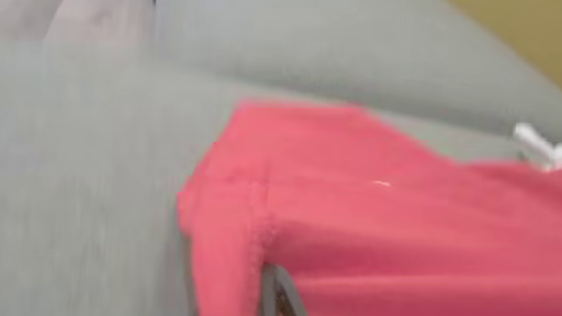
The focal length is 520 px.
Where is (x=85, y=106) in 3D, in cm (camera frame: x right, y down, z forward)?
(-10.1, -2.6, 26.7)

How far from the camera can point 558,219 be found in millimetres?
243

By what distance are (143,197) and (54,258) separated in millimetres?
51

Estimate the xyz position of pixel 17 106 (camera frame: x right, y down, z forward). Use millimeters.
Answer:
(-129, -25, 249)

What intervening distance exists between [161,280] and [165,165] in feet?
0.247

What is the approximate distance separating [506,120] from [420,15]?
255mm

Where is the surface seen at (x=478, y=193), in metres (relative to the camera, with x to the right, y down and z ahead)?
(0.093, 0.017, 0.249)

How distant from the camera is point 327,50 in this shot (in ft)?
1.975

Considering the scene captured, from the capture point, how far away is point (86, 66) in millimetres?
311

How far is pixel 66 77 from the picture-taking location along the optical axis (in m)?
0.290

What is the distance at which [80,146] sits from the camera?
0.768 ft

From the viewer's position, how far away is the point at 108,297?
16.4 cm

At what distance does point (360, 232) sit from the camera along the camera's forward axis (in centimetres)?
17.8

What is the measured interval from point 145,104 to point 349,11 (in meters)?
0.482

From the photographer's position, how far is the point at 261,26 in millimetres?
614

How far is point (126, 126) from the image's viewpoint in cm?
26.1
